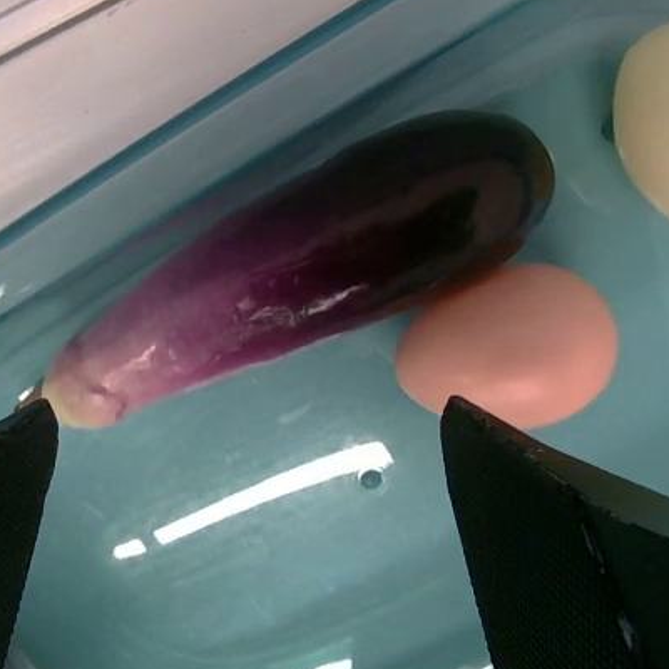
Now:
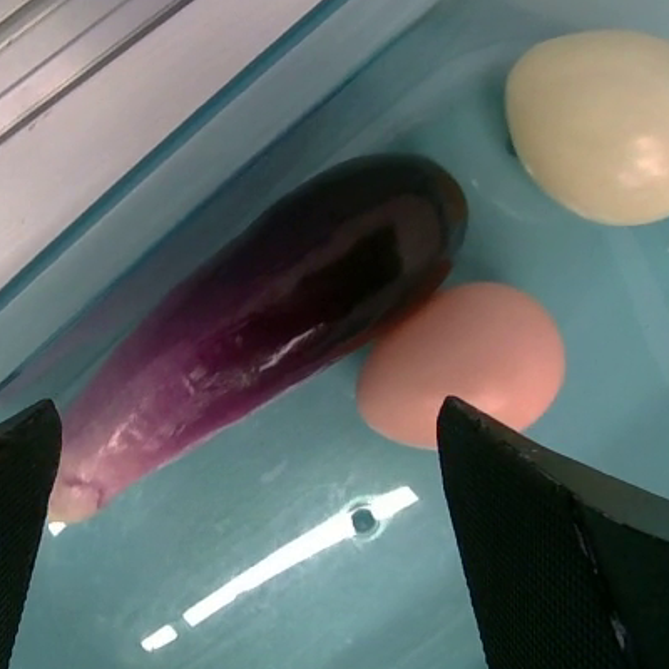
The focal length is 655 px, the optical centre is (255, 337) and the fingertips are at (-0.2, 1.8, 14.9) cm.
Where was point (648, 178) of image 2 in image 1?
out of view
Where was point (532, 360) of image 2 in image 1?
[583, 353]
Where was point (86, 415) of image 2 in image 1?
[123, 325]
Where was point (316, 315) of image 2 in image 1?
[380, 267]
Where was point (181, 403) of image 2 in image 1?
[222, 331]
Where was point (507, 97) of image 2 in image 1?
[620, 74]
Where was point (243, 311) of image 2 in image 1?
[305, 250]
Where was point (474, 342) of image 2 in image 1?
[530, 324]
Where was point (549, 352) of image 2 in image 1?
[602, 347]
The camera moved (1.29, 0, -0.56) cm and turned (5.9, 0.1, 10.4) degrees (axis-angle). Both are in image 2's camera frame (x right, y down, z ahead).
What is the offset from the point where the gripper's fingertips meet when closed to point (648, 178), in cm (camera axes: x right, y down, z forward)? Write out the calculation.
In image 1: out of view, so can't triangulate
Depth ≈ 17.4 cm
Right of the camera ≈ 10.6 cm
Down from the camera ≈ -4.3 cm
Offset = (right, down, depth) − fingertips = (10.6, -4.3, 17.4) − (-0.2, 1.8, 14.9) = (10.8, -6.1, 2.5) cm
Between the fingers? no
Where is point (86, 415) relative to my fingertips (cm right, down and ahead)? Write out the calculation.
In image 1: (123, 325)
Lens distortion: small
With the camera's turn undone = (123, 325) rotated by (-5.9, -0.1, -10.4) degrees = (127, 417)
Disparity in x = 127 − 86 = 41 px
Pixels from centre = 127 − 255 = -128 px
Depth = (focal length × move right − pixels from centre × move ahead) ÷ disparity = (655 × 1.29 − (-128) × (-0.56)) ÷ 41 = (844.95 − 71.68) ÷ 41 = 773.27 ÷ 41 = 18.9 cm
Right of the camera = (x − centre x) × depth ÷ focal length = (86 − 255) × 18.9 ÷ 655 = -4.9 cm
Down from the camera = (y − centre y) × depth ÷ focal length = (415 − 337) × 18.9 ÷ 655 = 2.3 cm
Offset = (right, down, depth) − fingertips = (-4.9, 2.3, 18.9) − (-0.2, 1.8, 14.9) = (-4.7, 0.5, 4.0) cm
Between the fingers? no
